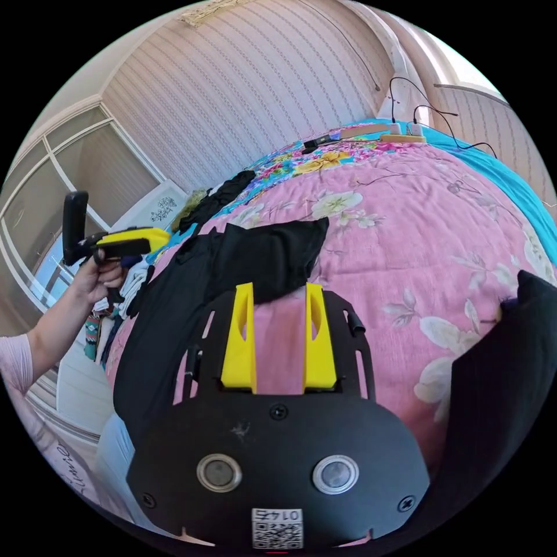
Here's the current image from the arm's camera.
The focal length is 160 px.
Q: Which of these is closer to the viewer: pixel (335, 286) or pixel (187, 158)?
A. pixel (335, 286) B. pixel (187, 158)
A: A. pixel (335, 286)
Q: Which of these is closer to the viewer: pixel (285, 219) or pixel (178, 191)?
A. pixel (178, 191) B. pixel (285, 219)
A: B. pixel (285, 219)
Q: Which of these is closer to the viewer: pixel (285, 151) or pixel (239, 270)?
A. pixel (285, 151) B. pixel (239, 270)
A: B. pixel (239, 270)
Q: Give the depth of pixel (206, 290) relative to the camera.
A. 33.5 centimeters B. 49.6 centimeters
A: A. 33.5 centimeters
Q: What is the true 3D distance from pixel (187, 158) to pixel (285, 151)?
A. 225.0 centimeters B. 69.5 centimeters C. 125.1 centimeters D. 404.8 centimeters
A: C. 125.1 centimeters
